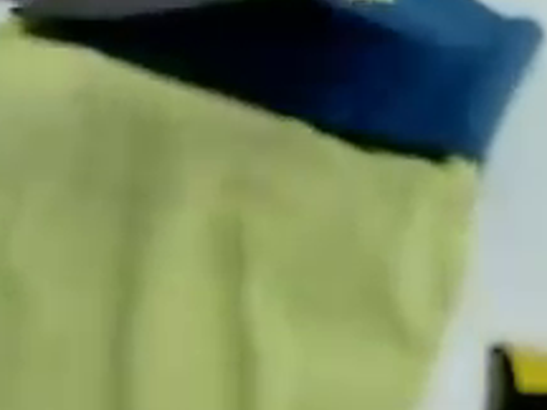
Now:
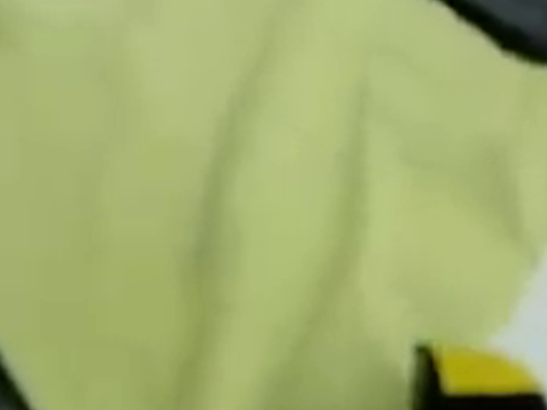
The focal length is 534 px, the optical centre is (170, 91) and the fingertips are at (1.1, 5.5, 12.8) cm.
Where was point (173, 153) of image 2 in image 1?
[72, 339]
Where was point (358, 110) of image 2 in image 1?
[234, 259]
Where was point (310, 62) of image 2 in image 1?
[179, 228]
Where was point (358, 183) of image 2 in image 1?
[247, 341]
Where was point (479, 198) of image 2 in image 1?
[364, 322]
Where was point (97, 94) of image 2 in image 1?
out of view
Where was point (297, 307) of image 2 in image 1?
out of view
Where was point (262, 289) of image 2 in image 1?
out of view
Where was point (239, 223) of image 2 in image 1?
[148, 406]
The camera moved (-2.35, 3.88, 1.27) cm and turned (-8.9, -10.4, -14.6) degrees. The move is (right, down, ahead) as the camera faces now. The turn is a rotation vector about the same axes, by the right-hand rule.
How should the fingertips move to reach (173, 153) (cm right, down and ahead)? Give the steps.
Same point in image 1: (72, 339)
Lens distortion: too large to triangulate
Depth ≈ 18.6 cm
Right of the camera = (x - centre x) · depth / focal length = (173 - 170) · 18.6 / 534 = 0.1 cm
Down from the camera = (y - centre y) · depth / focal length = (153 - 91) · 18.6 / 534 = 2.2 cm
Offset = (right, down, depth) - fingertips = (0.1, 2.2, 18.6) - (1.1, 5.5, 12.8) = (-1.0, -3.3, 5.8) cm
Is that point where the fingertips would close? no
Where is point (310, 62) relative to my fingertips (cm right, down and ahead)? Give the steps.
Same point in image 1: (179, 228)
Lens distortion: small
Corrected for the turn = (179, 228) rotated by (8.9, 10.4, 14.6) degrees = (251, 154)
Disparity in y = 154 - 62 = 92 px
Pixels from centre = 154 - 91 = 63 px
Depth = (focal length · move down - pixels from centre · move ahead) / disparity = (534 · 3.88 - 63 · 1.27) / 92 = (2071.92 - 80.01) / 92 = 1991.91 / 92 = 21.7 cm
Right of the camera = (x - centre x) · depth / focal length = (310 - 170) · 21.7 / 534 = 5.7 cm
Down from the camera = (y - centre y) · depth / focal length = (62 - 91) · 21.7 / 534 = -1.2 cm
Offset = (right, down, depth) - fingertips = (5.7, -1.2, 21.7) - (1.1, 5.5, 12.8) = (4.6, -6.7, 8.9) cm
Is that point where the fingertips would close? no
